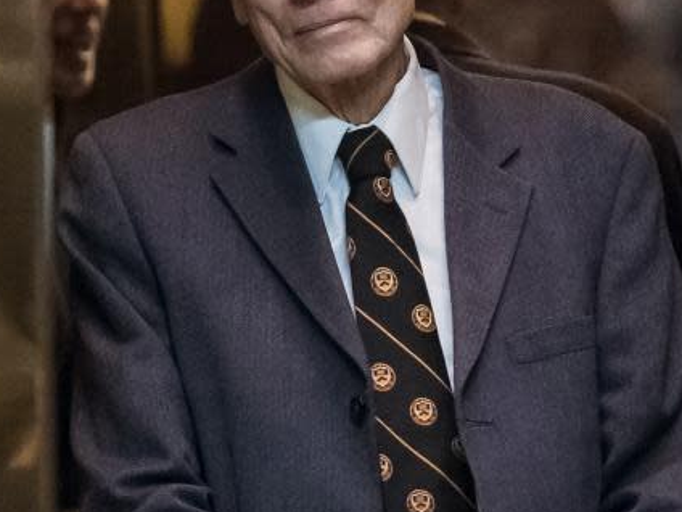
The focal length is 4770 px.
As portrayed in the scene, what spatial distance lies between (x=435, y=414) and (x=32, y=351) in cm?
91

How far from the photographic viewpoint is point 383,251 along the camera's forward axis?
16.6 feet

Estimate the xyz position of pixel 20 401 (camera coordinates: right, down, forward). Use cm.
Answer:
(-39, 18, 575)

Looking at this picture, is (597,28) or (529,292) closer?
(529,292)

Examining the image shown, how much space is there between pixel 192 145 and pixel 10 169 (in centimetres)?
62

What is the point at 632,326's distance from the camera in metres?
5.06

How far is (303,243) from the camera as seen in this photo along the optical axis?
16.6 feet

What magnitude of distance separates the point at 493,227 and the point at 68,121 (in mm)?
996

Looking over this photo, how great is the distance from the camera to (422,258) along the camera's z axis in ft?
16.8

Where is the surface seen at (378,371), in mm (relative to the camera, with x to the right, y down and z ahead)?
(39, 120, 4978)

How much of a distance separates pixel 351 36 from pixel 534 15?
3.40 feet

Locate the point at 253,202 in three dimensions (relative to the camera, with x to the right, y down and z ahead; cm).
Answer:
(-9, -6, 509)

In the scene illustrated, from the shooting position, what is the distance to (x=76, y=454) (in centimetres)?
503

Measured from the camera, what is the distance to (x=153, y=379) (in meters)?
4.91

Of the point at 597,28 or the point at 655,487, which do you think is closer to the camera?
the point at 655,487

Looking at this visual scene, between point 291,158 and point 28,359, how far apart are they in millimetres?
715

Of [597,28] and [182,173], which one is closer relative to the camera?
[182,173]

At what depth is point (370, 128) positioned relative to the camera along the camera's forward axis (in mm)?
5163

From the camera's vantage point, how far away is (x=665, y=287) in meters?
5.14

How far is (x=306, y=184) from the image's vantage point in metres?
5.12

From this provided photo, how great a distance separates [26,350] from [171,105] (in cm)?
58
